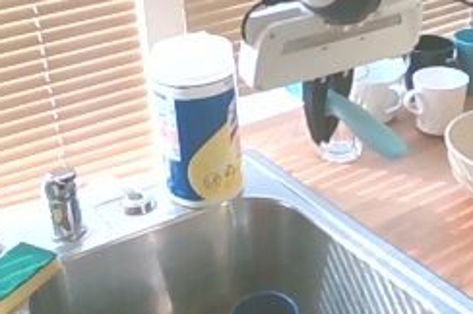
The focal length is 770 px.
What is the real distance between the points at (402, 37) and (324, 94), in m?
0.101
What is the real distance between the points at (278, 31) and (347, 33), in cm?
8.4
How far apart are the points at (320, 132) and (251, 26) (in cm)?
17.6
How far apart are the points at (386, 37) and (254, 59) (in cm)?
15.1
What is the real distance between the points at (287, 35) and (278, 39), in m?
0.012
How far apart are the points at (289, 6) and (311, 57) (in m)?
0.060
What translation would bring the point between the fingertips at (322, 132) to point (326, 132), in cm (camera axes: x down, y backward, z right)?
-0.1, 1.4, 0.3
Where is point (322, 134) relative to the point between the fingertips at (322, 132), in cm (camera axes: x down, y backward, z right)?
0.1, 1.5, -0.2
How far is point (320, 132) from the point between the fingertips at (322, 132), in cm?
1.6
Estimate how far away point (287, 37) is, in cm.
74.2
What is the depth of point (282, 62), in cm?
75.3
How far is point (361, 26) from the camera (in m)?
0.777
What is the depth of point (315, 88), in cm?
81.1
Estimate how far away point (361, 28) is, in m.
0.778
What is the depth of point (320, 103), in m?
0.818
